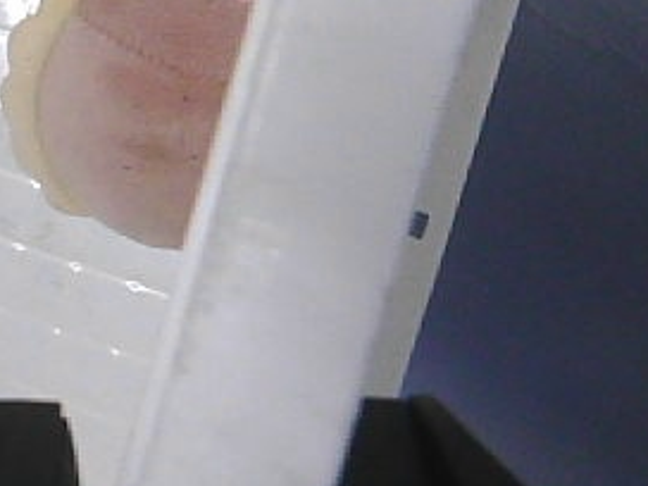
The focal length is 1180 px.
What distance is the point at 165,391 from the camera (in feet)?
0.29

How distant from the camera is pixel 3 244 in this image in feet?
1.06

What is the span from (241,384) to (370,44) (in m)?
0.03

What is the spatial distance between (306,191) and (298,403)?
1.6 centimetres

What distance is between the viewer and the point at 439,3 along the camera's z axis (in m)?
0.09

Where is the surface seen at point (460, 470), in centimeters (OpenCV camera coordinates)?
(1.1, 1.8, 9.8)

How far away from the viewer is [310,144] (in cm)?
8.8

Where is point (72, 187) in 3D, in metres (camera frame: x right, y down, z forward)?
(-0.055, -0.012, 0.250)

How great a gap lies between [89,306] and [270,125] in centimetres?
24.0

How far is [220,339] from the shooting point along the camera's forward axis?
3.43 inches

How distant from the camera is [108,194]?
0.787 feet

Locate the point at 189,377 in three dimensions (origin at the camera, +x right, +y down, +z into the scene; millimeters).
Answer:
(-10, 10, 87)

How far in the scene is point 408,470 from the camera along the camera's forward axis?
0.331 feet

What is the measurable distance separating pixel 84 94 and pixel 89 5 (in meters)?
0.02

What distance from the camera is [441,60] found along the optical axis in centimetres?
8.8

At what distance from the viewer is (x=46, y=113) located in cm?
24.2

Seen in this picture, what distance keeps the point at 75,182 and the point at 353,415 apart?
171 millimetres

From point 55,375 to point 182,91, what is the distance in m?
0.13
